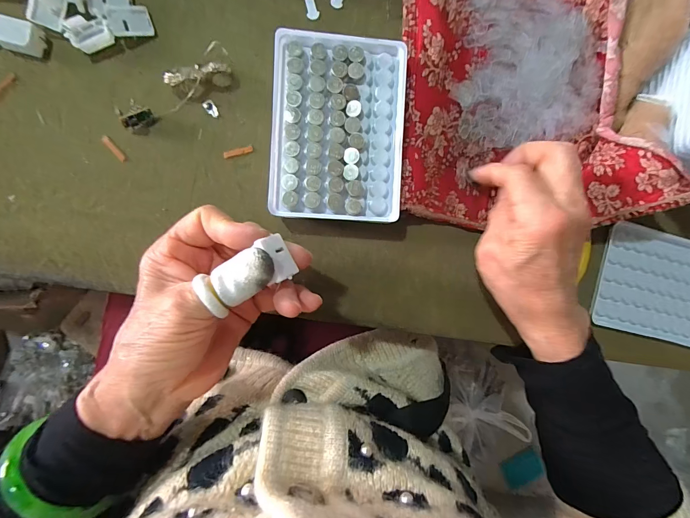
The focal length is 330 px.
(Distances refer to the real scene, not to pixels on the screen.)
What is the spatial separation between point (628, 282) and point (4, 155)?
51.6 centimetres

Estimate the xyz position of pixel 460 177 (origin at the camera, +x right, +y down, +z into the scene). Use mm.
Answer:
(94, -67, 266)

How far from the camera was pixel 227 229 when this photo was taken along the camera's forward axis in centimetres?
18.7

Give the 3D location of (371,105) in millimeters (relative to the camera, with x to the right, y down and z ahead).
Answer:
(20, -113, 239)

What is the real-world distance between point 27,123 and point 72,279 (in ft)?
0.380

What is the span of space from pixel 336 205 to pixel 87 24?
8.54 inches

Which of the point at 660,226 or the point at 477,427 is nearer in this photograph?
the point at 660,226

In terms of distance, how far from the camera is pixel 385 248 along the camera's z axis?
0.883ft

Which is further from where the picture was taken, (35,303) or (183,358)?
(35,303)

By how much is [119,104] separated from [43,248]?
11.9 centimetres

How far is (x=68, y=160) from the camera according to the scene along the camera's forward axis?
237 millimetres

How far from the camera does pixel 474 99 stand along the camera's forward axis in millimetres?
263

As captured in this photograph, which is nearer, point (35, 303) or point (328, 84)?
point (328, 84)

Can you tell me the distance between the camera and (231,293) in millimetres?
176

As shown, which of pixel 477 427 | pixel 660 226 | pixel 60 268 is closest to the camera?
pixel 60 268

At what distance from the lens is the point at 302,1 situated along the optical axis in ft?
0.841

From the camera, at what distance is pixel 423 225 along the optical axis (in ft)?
0.892

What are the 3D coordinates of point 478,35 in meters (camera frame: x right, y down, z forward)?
(0.108, -0.181, 0.263)

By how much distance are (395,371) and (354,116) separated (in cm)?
25.3

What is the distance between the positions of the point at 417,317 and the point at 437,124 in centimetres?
15.6

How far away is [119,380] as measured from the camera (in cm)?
17.5

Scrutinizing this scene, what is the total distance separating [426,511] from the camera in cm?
17.0

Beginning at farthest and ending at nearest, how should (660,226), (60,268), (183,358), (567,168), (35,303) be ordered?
(35,303) → (660,226) → (60,268) → (567,168) → (183,358)
